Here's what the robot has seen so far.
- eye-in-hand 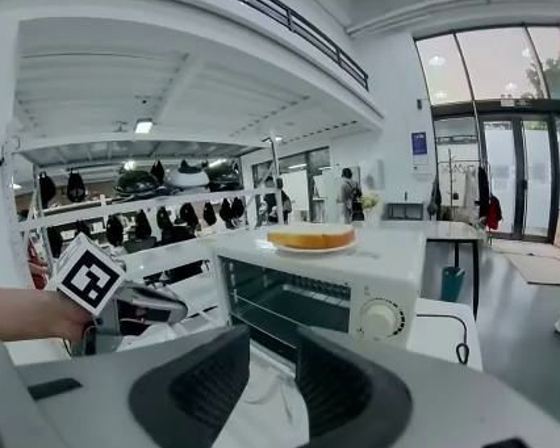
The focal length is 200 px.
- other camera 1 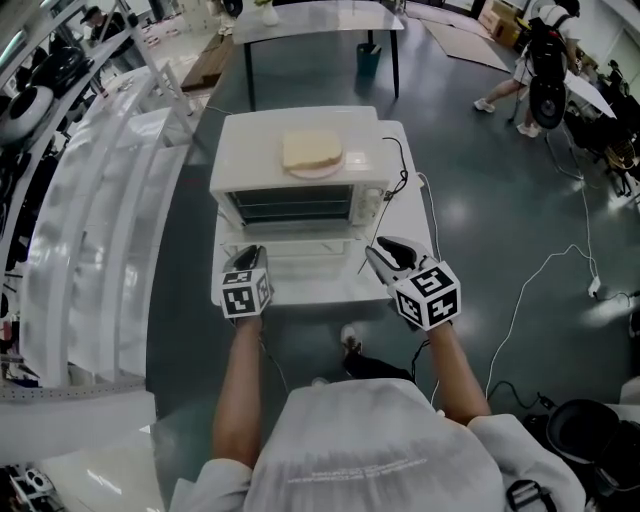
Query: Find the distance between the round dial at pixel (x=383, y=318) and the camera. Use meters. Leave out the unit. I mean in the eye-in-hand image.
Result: 0.19
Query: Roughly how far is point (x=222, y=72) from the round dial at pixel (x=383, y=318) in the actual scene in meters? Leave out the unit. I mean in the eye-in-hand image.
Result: 2.68
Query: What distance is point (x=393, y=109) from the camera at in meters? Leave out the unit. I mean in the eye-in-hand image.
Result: 3.53
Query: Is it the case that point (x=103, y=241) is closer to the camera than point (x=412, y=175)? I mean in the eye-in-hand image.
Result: no
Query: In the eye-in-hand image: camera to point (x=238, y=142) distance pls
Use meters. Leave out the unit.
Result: 1.51
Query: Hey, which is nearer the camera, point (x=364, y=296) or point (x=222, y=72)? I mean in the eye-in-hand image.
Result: point (x=364, y=296)
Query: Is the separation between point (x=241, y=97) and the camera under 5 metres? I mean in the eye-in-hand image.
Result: yes
